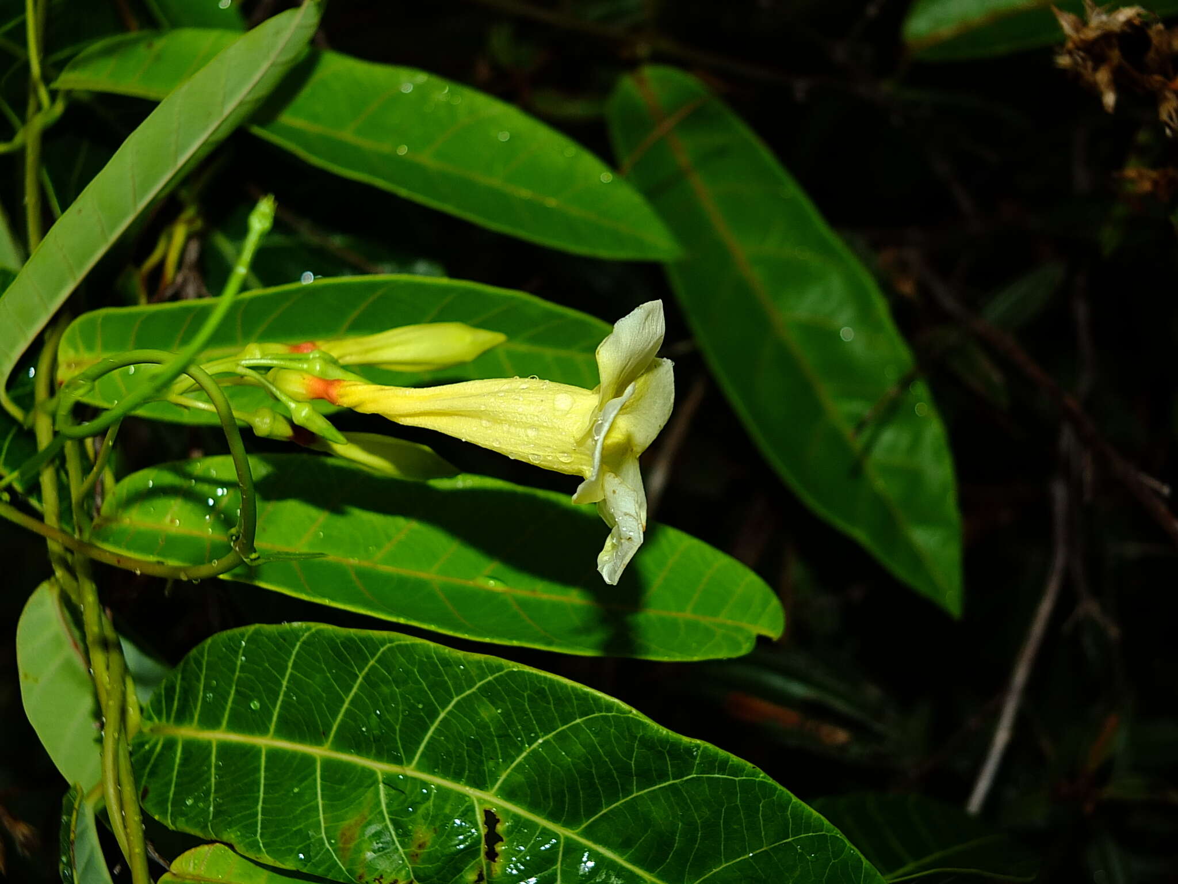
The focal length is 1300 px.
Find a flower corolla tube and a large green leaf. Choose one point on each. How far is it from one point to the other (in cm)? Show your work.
Flower corolla tube: pixel (551, 421), depth ≈ 14.7 cm
Large green leaf: pixel (451, 557), depth ≈ 15.8 cm
Difference across the image ≈ 2.1 cm
Depth difference = 15.8 - 14.7 = 1.1 cm
Distance = sqrt(difference across the image^2 + depth difference^2) = sqrt(2.1^2 + 1.1^2) = 2.4 cm
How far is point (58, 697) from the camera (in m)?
0.158
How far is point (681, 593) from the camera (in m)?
0.161
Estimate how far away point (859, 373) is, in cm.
23.1
